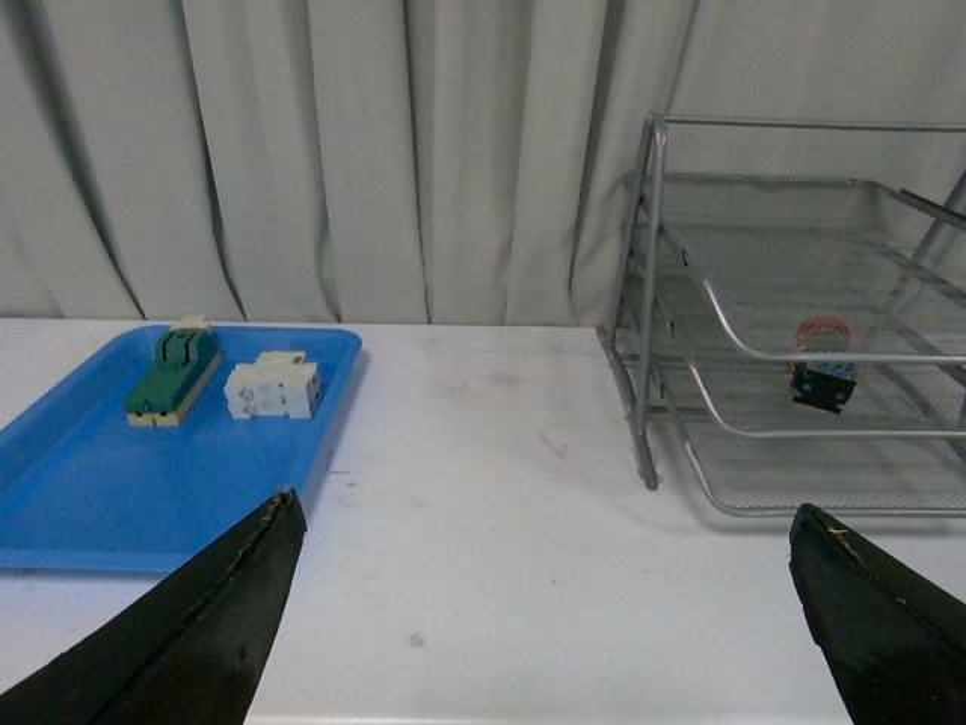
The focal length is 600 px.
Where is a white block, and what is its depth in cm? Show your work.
Location: (272, 385)
Edges: (227, 385), (320, 385)
Apparent span = 320 - 227 = 93 px
True span ≈ 8.5 cm
Distance = focal length · true span / apparent span = 600 · 8.5 / 93 = 54.8 cm
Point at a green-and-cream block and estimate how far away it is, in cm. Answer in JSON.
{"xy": [171, 375], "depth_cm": 58.5}
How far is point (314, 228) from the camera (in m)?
0.677
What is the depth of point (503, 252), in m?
0.700
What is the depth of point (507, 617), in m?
0.393
